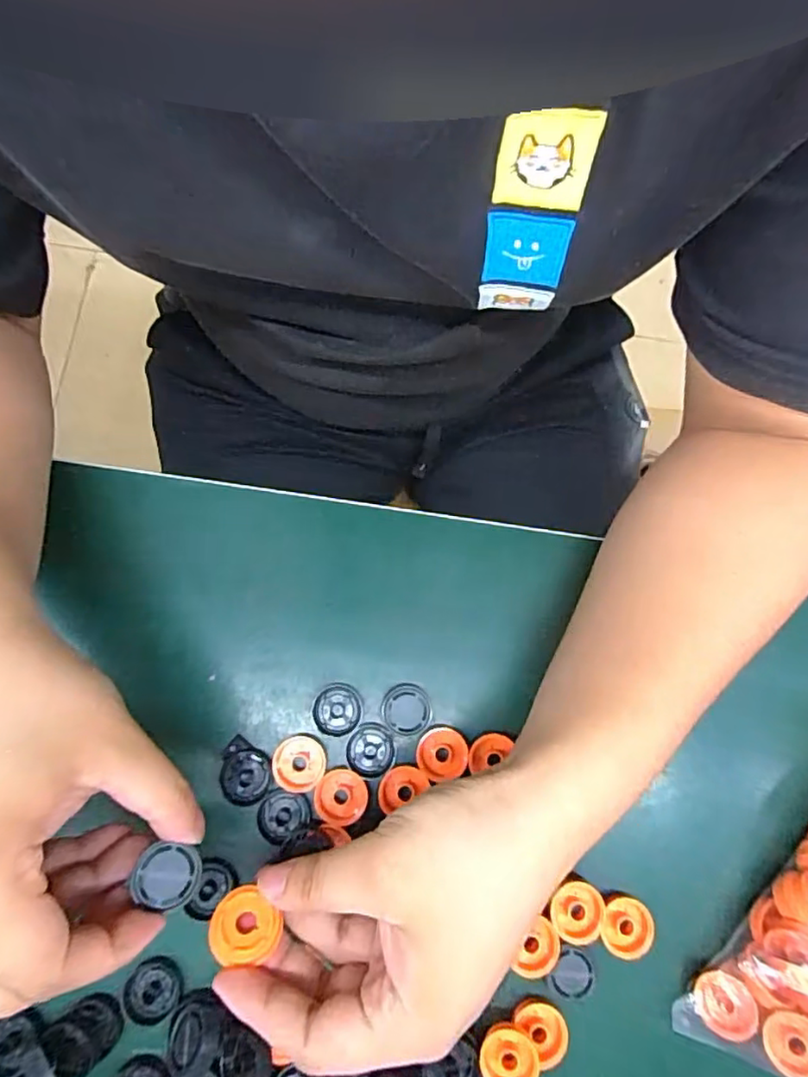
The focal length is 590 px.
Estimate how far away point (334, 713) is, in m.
0.302
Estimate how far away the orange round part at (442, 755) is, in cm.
29.8
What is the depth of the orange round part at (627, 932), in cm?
28.7
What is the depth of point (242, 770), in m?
0.293
